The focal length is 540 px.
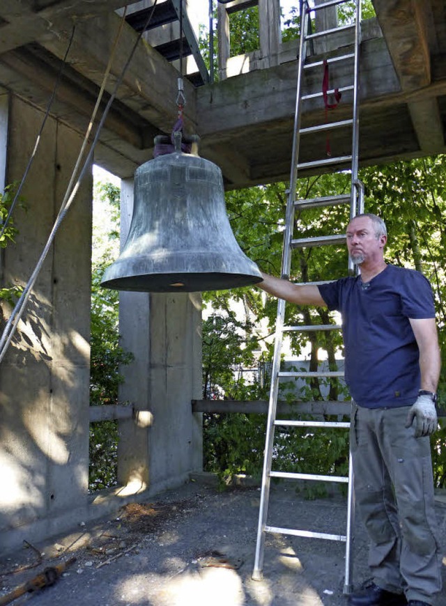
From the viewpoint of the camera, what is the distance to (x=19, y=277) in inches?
160

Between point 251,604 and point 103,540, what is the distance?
157cm

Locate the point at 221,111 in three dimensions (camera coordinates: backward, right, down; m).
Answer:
(-4.96, -0.02, -1.77)

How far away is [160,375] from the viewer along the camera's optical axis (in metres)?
5.85

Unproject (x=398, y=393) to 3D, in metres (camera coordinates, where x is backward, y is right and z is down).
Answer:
(-2.85, 0.93, 0.48)

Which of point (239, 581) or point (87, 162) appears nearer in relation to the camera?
point (87, 162)

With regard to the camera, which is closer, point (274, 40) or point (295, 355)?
point (274, 40)

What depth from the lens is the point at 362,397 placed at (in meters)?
2.99

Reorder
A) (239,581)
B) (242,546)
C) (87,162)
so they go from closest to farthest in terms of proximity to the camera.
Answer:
(87,162) → (239,581) → (242,546)

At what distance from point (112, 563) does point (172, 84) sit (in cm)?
382

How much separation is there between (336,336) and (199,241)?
4.48 metres

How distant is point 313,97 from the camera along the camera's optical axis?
4.55m

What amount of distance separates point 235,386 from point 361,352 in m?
4.11

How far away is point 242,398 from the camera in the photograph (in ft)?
20.6

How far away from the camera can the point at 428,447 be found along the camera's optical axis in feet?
9.17

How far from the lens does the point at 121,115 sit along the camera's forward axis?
5.05m

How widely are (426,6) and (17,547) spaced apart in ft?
15.7

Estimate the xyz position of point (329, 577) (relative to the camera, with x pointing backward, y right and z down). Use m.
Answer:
(-3.36, 0.67, 1.71)

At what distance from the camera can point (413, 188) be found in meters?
6.49

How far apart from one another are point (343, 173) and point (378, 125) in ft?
5.35

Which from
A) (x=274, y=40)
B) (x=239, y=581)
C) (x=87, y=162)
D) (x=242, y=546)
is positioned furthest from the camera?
(x=274, y=40)

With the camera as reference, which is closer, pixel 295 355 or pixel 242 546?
pixel 242 546

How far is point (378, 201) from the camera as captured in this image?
6504 millimetres
